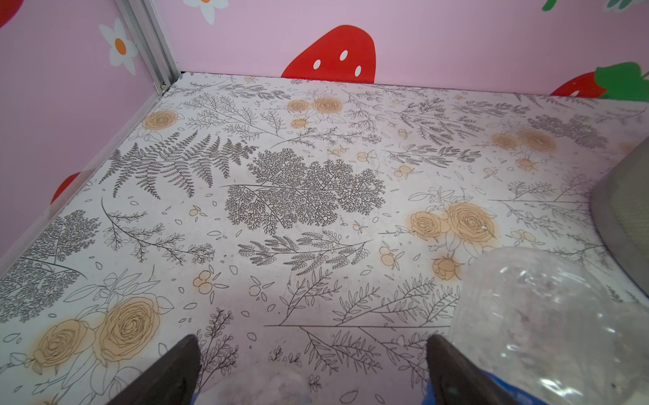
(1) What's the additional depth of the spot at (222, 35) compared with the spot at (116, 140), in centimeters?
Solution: 5.5
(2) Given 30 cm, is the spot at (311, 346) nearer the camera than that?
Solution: yes
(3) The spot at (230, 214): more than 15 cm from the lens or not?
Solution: yes
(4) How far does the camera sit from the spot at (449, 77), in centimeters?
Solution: 39.2
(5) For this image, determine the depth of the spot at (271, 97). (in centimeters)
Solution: 33.4
